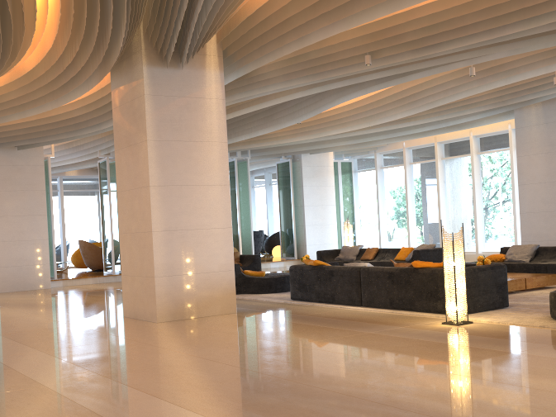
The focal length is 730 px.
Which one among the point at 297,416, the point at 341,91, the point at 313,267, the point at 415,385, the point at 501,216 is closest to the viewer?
the point at 297,416

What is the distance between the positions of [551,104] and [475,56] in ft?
18.6

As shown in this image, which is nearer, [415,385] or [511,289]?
[415,385]

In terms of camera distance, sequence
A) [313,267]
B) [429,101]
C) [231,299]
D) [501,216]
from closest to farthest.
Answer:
[231,299] < [313,267] < [429,101] < [501,216]

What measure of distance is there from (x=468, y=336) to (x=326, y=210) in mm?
16296

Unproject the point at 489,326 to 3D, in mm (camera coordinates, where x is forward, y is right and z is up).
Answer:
(7912, 2314, -1292)

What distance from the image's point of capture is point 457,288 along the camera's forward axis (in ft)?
26.8

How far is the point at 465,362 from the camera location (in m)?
6.02

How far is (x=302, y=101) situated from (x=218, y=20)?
6.31 m

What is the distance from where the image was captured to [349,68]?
1114 centimetres

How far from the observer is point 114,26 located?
31.6ft

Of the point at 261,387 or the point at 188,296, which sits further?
the point at 188,296

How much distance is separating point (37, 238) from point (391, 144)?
434 inches

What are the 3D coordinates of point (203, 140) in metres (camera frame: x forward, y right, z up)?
(10.55, -1.06, 0.97)

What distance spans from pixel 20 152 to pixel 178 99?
9.59m

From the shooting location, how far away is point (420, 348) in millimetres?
6821

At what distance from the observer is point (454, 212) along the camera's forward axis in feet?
69.8

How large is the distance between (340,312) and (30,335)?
4.08 metres

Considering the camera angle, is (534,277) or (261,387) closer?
(261,387)

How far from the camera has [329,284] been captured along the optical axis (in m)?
11.0

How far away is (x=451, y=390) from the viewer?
5.05 m

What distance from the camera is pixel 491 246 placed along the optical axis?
793 inches

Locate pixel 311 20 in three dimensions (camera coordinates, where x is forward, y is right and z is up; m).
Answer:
(9.05, 0.41, 2.31)
